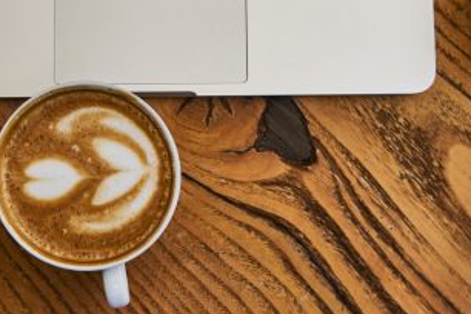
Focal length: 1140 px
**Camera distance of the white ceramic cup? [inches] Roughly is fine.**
22

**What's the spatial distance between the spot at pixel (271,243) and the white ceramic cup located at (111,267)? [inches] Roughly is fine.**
4

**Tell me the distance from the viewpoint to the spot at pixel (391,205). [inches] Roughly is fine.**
24

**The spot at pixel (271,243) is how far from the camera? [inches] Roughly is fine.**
24

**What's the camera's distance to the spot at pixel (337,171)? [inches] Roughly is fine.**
24

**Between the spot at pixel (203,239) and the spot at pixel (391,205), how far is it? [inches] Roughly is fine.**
4

